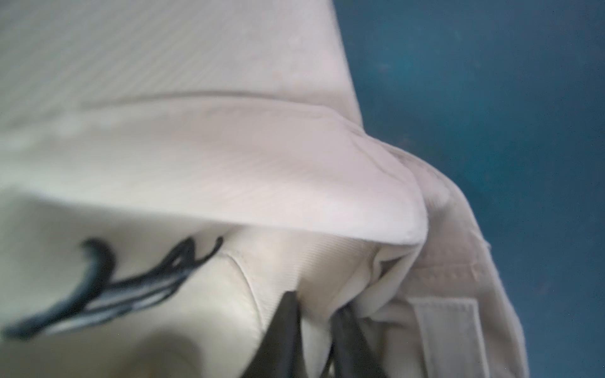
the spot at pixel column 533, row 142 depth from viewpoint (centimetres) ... 8.7
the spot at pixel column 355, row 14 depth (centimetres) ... 10.0
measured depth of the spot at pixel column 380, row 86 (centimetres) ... 9.9
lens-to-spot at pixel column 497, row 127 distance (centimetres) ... 8.9
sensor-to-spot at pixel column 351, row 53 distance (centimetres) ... 10.0
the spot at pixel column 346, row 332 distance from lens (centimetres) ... 6.9
